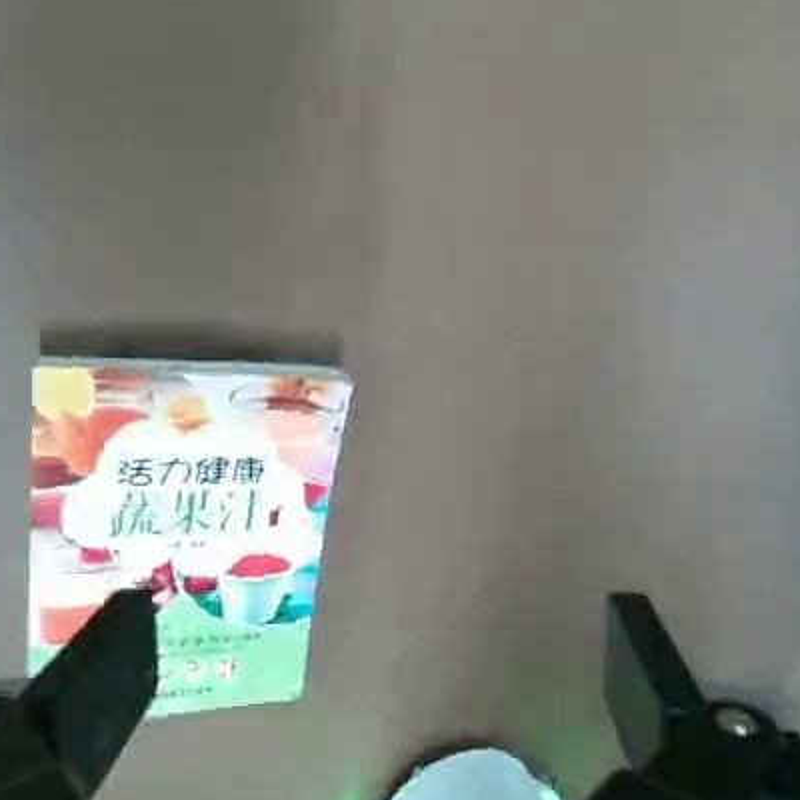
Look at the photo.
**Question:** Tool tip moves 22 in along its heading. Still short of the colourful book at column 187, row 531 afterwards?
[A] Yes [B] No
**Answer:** B

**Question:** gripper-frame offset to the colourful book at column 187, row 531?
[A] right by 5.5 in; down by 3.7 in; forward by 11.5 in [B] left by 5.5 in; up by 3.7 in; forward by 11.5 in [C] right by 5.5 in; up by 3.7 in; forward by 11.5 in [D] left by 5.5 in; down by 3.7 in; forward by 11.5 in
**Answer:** D

